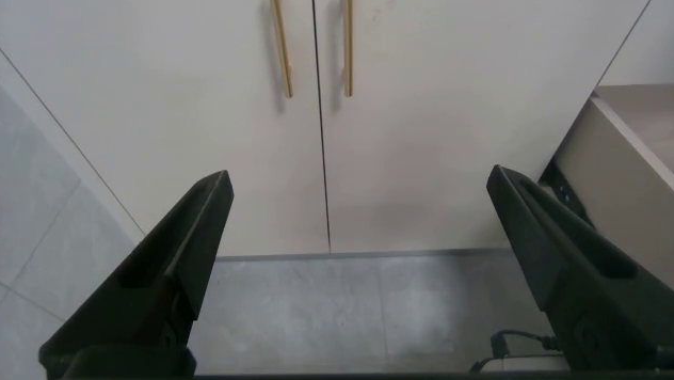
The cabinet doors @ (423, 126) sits 53.8 centimetres from the camera.
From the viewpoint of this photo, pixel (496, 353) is 59.3 centimetres away.
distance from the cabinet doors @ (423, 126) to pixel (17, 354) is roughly 67.6 centimetres
